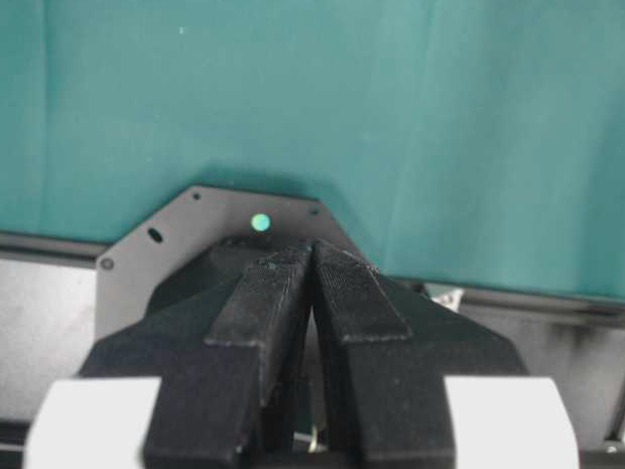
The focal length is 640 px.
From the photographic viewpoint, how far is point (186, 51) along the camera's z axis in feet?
1.31

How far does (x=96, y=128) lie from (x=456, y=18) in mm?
239

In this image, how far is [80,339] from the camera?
18.25 inches

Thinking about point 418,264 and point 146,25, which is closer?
point 146,25

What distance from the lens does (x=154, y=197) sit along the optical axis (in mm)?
429

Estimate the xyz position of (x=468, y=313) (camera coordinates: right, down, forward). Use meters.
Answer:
(0.115, 0.058, 0.474)

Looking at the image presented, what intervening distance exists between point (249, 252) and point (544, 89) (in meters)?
0.22

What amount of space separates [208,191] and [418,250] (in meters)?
0.15

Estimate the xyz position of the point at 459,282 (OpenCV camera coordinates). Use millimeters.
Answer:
(107, 35, 468)

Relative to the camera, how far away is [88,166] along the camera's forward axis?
0.42 meters

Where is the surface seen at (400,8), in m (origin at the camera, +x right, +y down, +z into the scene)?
(0.055, -0.141, 0.399)

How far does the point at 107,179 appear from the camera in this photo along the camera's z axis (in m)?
0.42

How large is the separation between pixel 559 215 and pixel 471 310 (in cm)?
9.2

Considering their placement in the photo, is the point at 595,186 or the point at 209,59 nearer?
the point at 209,59

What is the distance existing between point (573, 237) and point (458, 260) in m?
0.08

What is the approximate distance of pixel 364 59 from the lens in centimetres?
40.8

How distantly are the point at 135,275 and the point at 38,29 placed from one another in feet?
0.55

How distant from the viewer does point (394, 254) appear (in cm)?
45.7

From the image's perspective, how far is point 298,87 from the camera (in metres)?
0.41

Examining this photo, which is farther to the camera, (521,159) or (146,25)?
(521,159)

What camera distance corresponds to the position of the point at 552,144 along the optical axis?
437mm
